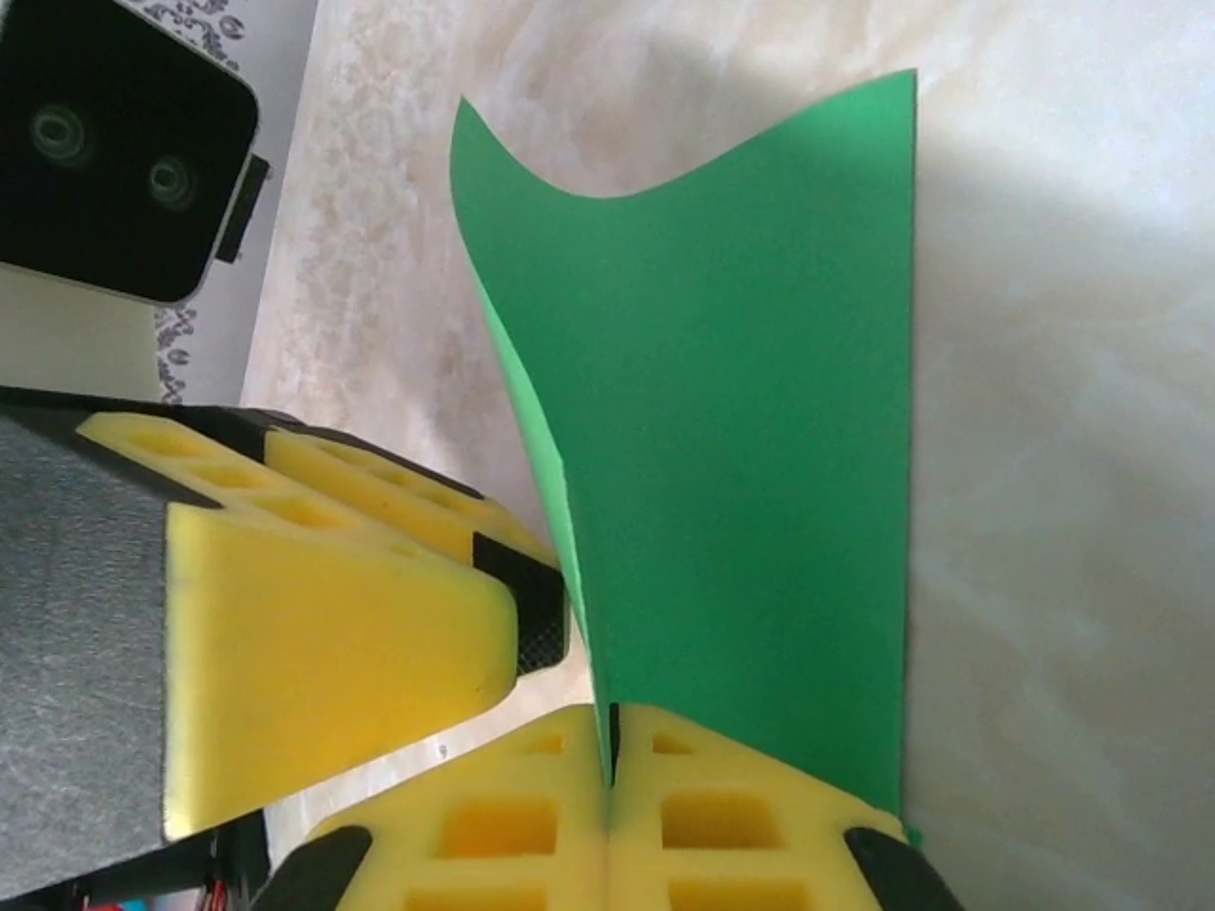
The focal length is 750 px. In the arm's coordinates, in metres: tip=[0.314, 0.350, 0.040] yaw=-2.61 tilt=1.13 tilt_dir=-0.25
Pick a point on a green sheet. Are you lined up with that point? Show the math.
Green sheet: pixel (703, 331)
Going straight down, the gripper lands at: (754, 732)
Error right in the image ≈ -0.006 m
Error up in the image ≈ 0.064 m
Image right, in the arm's axes = (cos(yaw), sin(yaw)) = (cos(-2.61), sin(-2.61)) = (-0.862, -0.507)
Image up, in the arm's axes = (-sin(yaw), cos(yaw)) = (0.507, -0.862)
Move = error right × image right + error up × image up = -0.006 × (-0.862, -0.507) + 0.064 × (0.507, -0.862) = (0.038, -0.052) m
Target = tip + move = (0.314, 0.350) + (0.038, -0.052) = (0.352, 0.298) m
Length of the move = √(0.038² + (-0.052)²) = 0.064 m
Lined up (within 0.02 m)? 0.064 ≥ 0.02, so no
